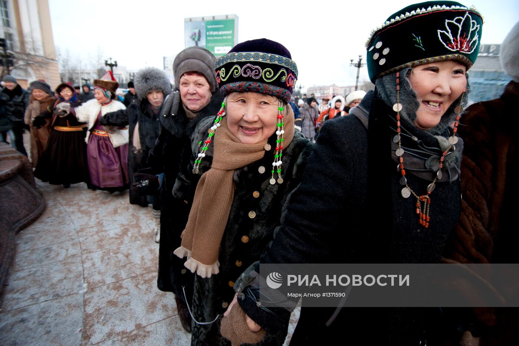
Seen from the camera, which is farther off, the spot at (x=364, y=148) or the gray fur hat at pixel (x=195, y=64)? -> the gray fur hat at pixel (x=195, y=64)
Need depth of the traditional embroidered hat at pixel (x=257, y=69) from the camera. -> 79.1 cm
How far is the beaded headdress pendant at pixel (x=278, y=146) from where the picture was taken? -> 82.2 cm
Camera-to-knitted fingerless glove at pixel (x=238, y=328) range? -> 70.1 cm
